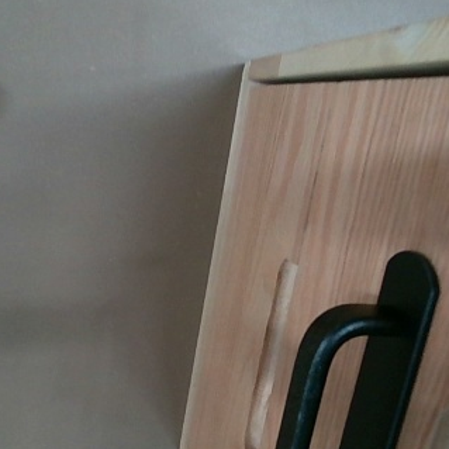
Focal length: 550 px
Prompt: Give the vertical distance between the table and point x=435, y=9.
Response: 0.0cm

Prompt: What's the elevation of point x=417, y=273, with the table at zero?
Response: 26.3cm

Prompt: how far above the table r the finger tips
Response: 27.2cm

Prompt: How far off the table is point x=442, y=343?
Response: 28.0cm

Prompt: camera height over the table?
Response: 41.1cm

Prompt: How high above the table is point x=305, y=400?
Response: 26.0cm

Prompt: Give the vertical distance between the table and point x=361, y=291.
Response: 22.7cm

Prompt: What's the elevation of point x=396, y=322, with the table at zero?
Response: 26.2cm

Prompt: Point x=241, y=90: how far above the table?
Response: 0.0cm

